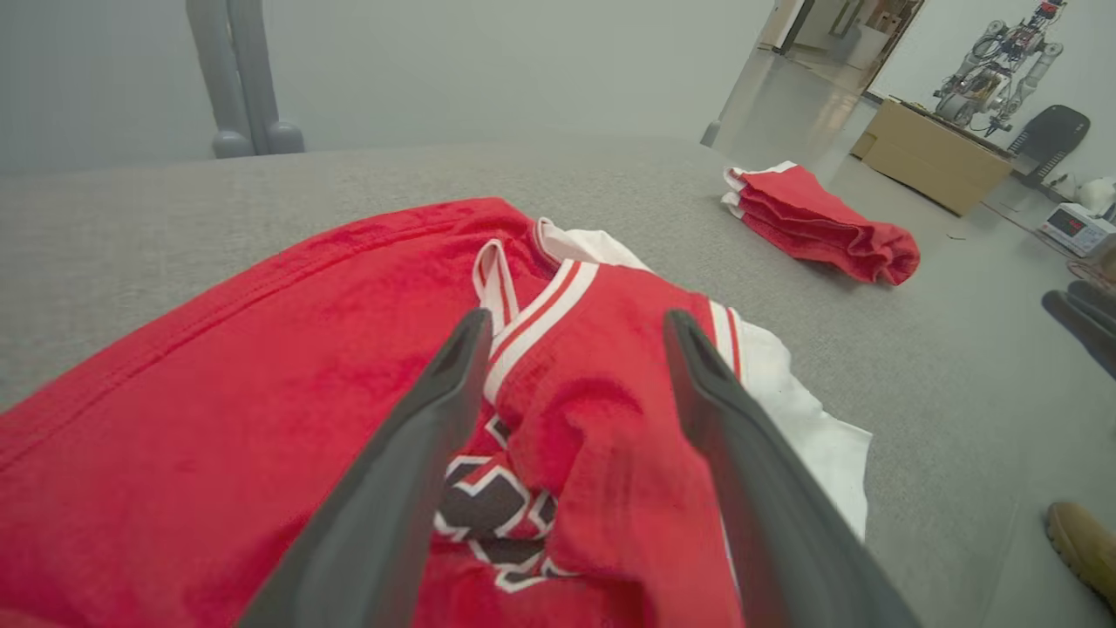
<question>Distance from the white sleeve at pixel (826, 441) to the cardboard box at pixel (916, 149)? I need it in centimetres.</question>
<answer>253.3 centimetres.</answer>
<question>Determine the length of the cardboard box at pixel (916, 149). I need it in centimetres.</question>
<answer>61.8 centimetres.</answer>
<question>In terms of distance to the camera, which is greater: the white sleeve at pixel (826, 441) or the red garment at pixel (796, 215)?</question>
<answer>The red garment.</answer>
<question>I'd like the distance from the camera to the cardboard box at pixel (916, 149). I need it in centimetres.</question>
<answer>201.7 centimetres.</answer>
